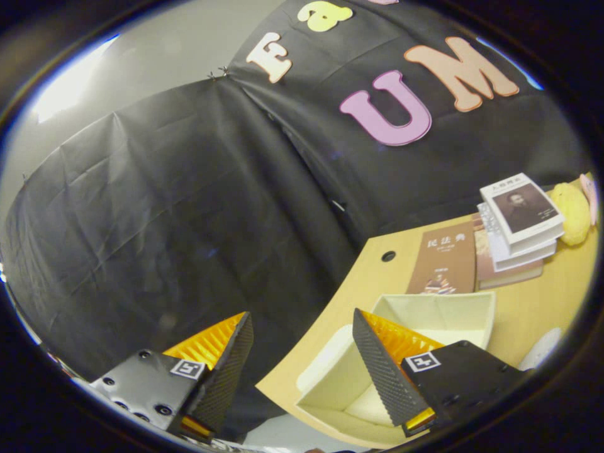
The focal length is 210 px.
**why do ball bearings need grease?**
Grease cuts friction and wear between the balls and races and helps keep out moisture and dirt.

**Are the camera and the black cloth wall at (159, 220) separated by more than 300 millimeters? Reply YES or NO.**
YES

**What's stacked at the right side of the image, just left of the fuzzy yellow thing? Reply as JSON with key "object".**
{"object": "stack of books"}

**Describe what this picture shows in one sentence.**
A fisheye view past two gripper jaws shows a light wood table with a cream bin and some books, in front of black sheeting decorated with colorful letters.

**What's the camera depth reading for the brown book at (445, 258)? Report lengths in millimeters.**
426 millimeters

